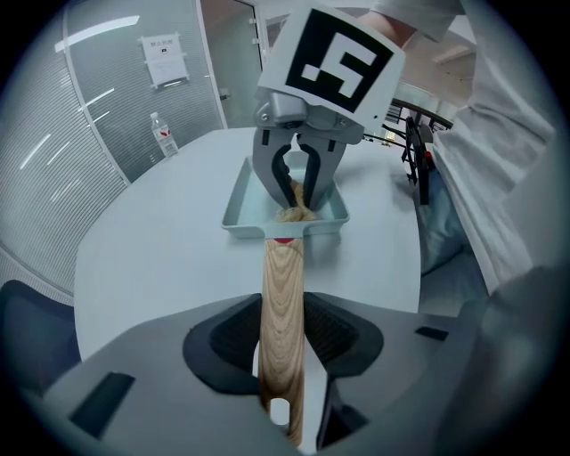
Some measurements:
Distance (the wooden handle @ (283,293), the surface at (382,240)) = 0.16 meters
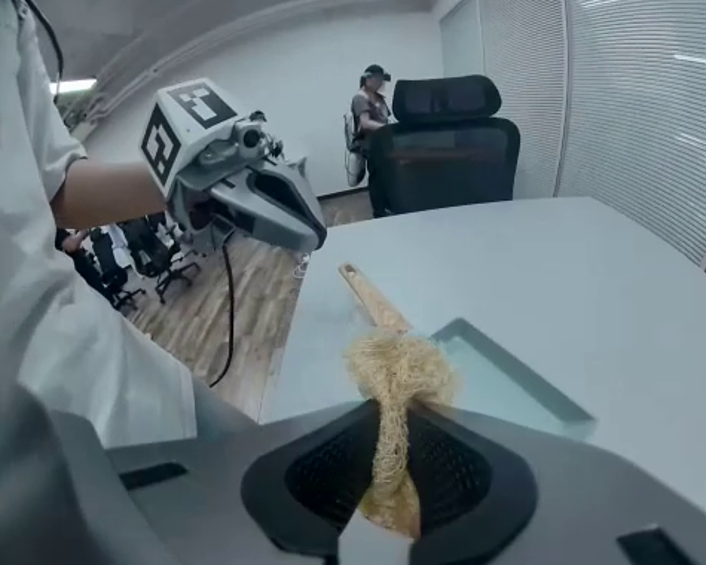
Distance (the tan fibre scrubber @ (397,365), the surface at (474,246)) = 0.38 meters
